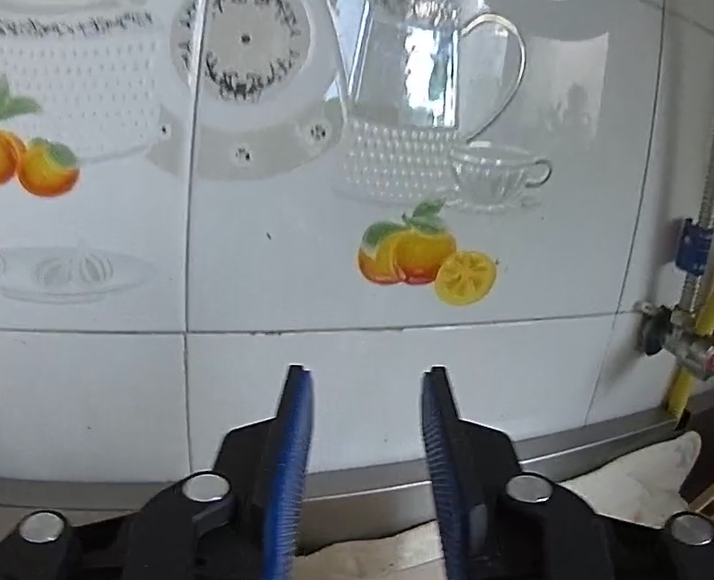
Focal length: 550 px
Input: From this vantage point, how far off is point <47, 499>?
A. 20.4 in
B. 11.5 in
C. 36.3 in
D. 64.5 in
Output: B
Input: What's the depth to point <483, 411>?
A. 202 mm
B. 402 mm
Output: B
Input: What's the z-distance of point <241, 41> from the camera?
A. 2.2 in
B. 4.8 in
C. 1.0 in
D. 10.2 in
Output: D
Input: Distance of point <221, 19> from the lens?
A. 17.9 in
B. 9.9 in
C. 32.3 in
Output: B
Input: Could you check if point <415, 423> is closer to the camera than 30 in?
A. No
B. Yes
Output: B
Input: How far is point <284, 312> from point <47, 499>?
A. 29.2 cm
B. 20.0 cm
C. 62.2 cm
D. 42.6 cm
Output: B
